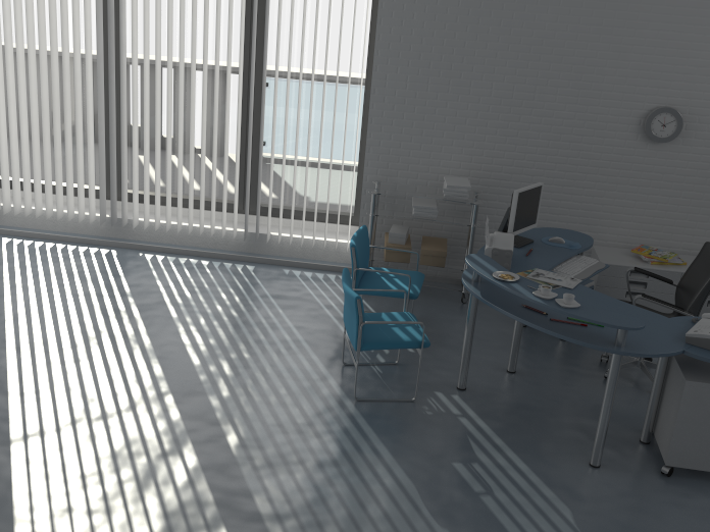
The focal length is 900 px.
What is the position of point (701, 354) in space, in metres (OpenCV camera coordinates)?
(1.85, 0.47, 4.92)

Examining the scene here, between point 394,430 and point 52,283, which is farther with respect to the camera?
point 52,283

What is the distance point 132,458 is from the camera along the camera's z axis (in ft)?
15.9

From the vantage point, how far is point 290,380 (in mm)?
5840

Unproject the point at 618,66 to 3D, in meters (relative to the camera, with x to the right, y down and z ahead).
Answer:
(2.01, -1.52, 7.03)

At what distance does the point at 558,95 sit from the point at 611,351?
2.90 m

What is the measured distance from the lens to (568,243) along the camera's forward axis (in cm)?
655

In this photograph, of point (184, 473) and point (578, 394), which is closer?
point (184, 473)

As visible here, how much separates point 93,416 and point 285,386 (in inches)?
47.9

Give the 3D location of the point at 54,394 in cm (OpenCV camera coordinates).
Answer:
(-182, 78, 540)

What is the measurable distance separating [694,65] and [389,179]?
247 centimetres

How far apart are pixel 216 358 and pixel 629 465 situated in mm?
2680

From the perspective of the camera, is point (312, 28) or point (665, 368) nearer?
point (665, 368)

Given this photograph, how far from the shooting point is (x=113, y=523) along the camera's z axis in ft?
14.1

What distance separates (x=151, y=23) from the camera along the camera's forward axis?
7.84 metres

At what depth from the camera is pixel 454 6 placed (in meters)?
7.00

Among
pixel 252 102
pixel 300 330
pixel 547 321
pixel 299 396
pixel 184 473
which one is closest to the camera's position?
pixel 184 473

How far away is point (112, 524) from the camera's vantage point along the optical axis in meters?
4.30

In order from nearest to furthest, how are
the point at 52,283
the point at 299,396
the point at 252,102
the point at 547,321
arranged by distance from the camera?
the point at 547,321
the point at 299,396
the point at 52,283
the point at 252,102

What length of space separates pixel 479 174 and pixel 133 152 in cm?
293

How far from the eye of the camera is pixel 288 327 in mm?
6614

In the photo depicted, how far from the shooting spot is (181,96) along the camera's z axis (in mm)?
7531

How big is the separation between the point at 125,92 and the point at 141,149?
725mm
